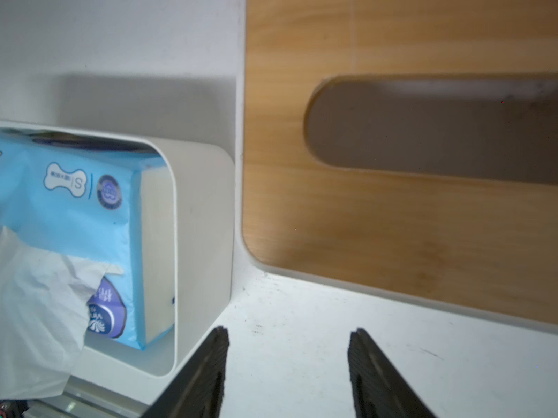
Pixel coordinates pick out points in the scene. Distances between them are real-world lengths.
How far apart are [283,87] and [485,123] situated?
0.107 m

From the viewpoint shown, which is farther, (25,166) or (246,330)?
(246,330)

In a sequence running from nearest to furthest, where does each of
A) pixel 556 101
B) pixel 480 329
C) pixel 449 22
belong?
pixel 449 22
pixel 556 101
pixel 480 329

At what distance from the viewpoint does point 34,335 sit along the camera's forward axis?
13.2 cm

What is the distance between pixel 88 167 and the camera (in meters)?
0.111

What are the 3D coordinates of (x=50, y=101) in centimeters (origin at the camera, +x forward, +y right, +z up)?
(20.1, -19.3, 8.5)

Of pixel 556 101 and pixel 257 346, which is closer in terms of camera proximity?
pixel 556 101

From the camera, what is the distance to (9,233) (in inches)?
4.73

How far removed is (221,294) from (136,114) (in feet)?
0.459

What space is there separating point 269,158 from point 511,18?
0.269 feet

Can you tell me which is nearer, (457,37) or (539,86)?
(457,37)

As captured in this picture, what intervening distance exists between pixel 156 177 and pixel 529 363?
8.91 inches

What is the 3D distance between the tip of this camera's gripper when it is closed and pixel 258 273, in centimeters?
8.0

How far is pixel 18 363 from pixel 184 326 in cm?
9.2

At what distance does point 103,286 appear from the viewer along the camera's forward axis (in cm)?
12.6

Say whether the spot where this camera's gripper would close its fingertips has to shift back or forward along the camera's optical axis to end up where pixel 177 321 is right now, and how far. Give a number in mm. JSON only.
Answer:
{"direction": "forward", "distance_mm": 30}

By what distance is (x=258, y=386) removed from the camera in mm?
194

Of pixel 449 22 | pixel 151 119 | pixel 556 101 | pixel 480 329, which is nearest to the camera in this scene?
pixel 449 22

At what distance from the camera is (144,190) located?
0.113 meters

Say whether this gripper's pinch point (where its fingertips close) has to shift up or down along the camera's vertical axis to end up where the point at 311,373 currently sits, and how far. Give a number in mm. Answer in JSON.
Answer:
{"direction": "down", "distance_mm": 65}

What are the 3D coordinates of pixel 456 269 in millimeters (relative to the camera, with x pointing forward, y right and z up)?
(82, 63, -20)

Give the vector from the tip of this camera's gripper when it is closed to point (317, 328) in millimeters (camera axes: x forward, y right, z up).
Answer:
(72, 25, -29)

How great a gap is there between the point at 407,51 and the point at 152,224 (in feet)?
0.417

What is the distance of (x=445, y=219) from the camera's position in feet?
0.262

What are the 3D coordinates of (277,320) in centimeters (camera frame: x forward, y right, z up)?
(17.6, -0.1, -7.8)

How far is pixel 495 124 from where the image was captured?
115mm

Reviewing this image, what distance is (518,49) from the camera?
6.6 centimetres
